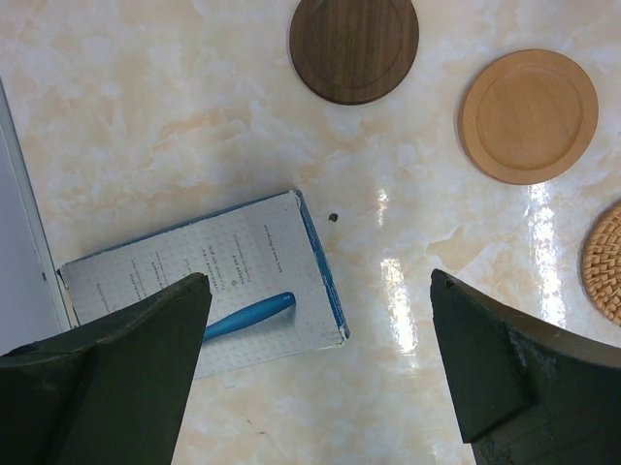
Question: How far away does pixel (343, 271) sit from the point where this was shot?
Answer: Maybe 292 millimetres.

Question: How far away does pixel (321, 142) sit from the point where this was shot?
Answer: Maybe 280 millimetres.

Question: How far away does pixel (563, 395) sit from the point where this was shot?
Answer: Maybe 65 millimetres.

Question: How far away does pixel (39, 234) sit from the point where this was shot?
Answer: Maybe 333 millimetres.

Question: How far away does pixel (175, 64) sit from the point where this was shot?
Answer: Maybe 284 millimetres.

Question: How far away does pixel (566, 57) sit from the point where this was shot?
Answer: Maybe 250 millimetres.

